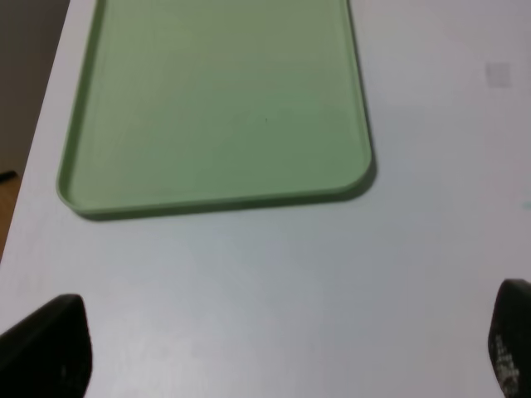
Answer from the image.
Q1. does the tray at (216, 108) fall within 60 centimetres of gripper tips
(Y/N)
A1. Y

